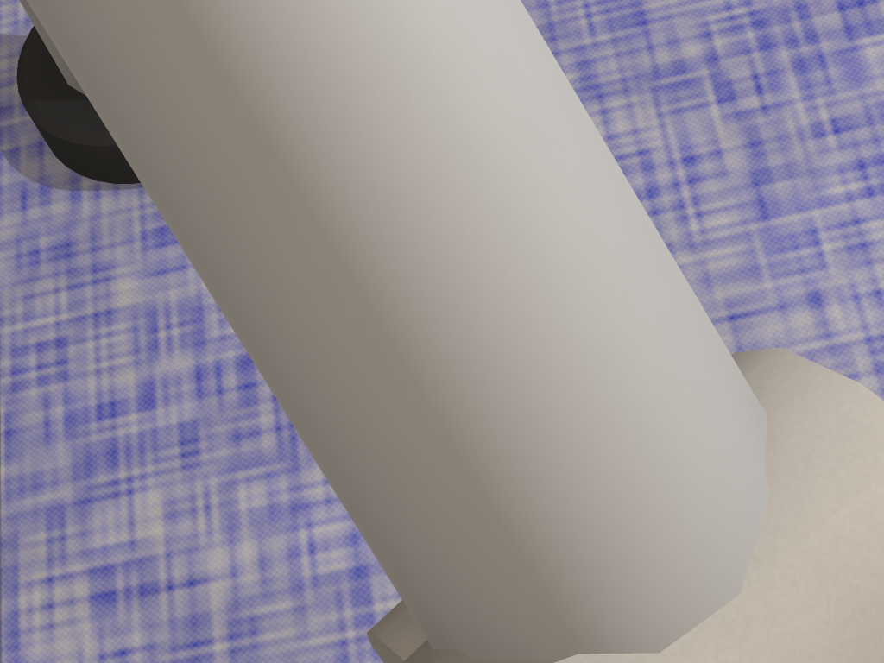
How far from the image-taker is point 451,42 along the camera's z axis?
23.1cm

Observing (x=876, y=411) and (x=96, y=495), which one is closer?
(x=876, y=411)

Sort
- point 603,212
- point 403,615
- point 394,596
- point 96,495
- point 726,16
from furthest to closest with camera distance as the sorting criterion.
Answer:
point 726,16, point 96,495, point 394,596, point 403,615, point 603,212

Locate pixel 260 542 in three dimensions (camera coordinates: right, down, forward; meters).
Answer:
(-0.067, 0.078, 0.714)

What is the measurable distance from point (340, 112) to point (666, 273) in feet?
0.159

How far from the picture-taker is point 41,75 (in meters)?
0.809

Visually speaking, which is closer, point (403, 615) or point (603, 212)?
point (603, 212)

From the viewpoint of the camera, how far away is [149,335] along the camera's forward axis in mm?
772

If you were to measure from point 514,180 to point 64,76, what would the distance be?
1.955ft

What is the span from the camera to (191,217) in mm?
240

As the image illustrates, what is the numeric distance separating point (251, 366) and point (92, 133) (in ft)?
0.396

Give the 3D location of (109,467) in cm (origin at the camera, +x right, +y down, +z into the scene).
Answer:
(-12.8, 5.2, 74.4)

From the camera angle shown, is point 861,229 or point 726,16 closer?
point 861,229

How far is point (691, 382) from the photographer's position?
0.240 metres

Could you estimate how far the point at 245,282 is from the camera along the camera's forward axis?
23.8 cm

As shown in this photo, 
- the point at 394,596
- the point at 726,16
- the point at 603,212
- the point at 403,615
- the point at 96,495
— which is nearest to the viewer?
the point at 603,212

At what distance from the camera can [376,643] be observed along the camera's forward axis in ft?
1.787

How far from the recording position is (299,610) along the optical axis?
2.284ft

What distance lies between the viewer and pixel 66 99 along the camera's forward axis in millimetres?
799

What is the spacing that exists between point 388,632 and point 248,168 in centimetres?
31.8

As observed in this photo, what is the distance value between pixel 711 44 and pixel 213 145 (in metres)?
0.585

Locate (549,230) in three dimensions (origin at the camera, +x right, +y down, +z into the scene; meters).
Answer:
(0.013, -0.012, 0.233)
